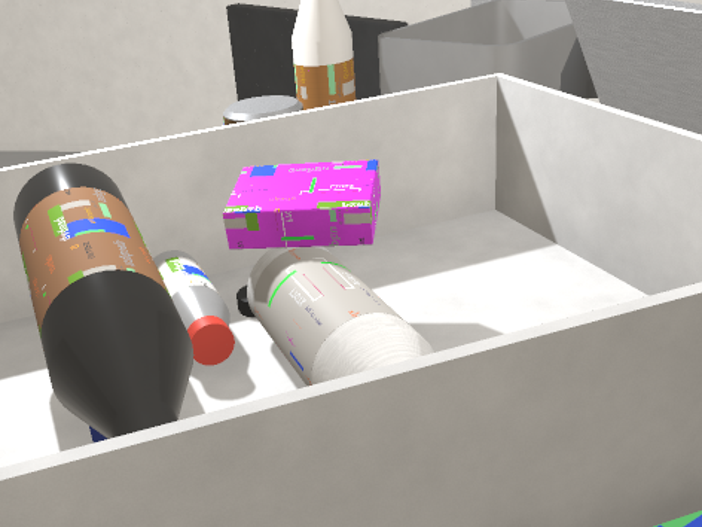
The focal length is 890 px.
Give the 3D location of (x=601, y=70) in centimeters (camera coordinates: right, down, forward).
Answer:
(18.9, -14.6, 71.5)

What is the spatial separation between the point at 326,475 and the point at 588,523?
140 millimetres

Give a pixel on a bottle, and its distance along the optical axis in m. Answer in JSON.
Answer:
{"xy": [197, 307], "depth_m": 0.580}

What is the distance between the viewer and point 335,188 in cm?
59.4

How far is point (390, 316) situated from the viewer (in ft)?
1.63

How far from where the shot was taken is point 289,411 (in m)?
0.33

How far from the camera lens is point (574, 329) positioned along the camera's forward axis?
0.36 metres

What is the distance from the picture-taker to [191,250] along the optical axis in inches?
27.95

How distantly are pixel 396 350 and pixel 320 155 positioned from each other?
29.4cm

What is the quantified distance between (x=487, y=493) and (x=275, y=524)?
9.5cm

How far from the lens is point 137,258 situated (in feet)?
1.61

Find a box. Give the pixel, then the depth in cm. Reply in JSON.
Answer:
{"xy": [304, 206], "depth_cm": 57.7}

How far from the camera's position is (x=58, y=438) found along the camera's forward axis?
0.52 m

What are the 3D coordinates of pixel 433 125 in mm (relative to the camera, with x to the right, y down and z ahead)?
(67, -113, 757)

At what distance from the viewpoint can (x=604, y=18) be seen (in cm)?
66.9
